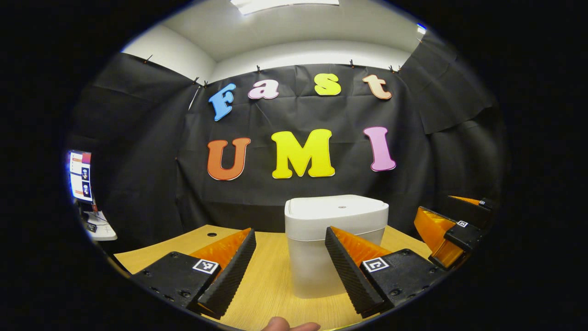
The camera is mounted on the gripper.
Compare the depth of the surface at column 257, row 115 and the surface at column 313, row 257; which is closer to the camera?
surface at column 313, row 257

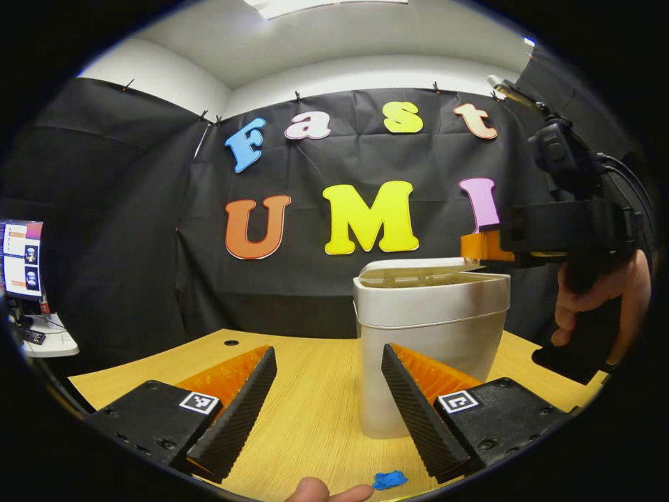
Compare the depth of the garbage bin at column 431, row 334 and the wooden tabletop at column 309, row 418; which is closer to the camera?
garbage bin

